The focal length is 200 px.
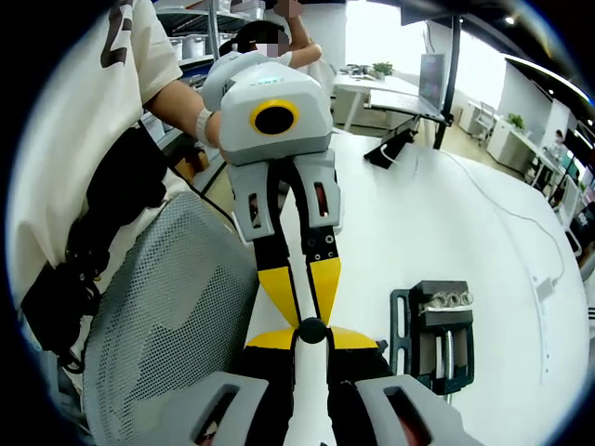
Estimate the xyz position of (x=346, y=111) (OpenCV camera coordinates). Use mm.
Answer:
(587, -1907, 2568)

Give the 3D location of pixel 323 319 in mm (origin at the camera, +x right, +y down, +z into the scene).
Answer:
(11, 56, 125)

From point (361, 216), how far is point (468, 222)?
0.250 meters

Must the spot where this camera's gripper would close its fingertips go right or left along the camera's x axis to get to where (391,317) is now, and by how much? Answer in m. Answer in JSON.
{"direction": "right", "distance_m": 0.105}

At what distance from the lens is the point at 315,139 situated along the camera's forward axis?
11.7 centimetres

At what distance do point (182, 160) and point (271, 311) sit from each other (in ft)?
5.217

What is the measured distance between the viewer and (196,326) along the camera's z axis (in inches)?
7.70

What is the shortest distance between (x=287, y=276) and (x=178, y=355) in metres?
0.178

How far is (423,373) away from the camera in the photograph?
15.5 centimetres

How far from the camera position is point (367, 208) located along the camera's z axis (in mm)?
352

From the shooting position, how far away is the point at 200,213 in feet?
0.688

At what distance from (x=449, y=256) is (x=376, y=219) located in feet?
0.491

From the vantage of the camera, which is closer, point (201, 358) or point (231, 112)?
point (231, 112)

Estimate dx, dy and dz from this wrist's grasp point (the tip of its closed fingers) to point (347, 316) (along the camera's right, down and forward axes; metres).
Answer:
(0.046, 0.041, 0.108)

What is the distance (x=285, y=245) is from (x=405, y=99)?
85.1 centimetres

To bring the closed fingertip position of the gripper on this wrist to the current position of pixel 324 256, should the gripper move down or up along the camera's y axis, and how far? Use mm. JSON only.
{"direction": "up", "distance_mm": 48}

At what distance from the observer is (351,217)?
0.339 metres

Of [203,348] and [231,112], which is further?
[203,348]

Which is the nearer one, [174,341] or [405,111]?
[174,341]

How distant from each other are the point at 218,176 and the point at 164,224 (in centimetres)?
192.2

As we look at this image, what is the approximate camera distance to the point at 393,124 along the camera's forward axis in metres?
2.663

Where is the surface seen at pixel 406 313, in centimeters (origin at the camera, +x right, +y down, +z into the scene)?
(13.1, 10.3, 22.4)

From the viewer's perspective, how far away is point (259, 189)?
0.133 metres

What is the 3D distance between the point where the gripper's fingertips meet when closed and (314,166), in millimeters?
112

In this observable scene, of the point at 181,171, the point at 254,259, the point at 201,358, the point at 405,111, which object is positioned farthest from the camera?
the point at 181,171

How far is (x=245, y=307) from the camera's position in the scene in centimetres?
27.5

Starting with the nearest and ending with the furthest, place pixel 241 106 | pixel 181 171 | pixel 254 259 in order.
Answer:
pixel 241 106 < pixel 254 259 < pixel 181 171
